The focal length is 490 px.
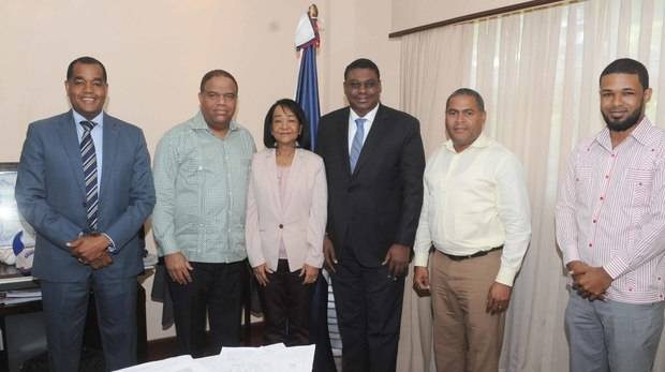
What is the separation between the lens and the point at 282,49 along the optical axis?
11.9 ft

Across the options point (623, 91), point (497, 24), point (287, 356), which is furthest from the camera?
point (497, 24)

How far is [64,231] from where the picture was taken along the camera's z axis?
6.79 feet

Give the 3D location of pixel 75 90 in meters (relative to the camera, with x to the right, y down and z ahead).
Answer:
(-1.13, -0.42, 2.16)

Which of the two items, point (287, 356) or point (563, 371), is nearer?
point (287, 356)

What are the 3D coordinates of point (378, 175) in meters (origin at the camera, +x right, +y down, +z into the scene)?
(0.23, -0.05, 2.44)

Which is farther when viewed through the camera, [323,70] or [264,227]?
[323,70]

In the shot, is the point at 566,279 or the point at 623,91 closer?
the point at 623,91

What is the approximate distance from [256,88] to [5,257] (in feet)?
6.17

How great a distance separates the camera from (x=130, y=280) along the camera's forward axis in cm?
227

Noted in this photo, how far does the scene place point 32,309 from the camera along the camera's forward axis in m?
2.48

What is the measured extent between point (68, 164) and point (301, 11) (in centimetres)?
215

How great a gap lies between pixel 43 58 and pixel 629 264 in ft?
10.4

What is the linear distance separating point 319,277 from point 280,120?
2.75 feet

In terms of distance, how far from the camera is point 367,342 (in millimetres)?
2666

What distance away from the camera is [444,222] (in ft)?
7.61

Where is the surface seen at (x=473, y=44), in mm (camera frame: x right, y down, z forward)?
(841, -844, 2920)

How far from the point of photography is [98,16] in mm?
3010

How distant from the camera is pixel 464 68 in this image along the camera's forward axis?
2.97 meters

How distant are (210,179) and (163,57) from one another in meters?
1.30

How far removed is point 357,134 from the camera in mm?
2551

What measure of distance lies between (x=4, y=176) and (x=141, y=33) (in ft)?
3.86

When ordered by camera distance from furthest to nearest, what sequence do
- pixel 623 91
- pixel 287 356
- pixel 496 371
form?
pixel 496 371, pixel 623 91, pixel 287 356
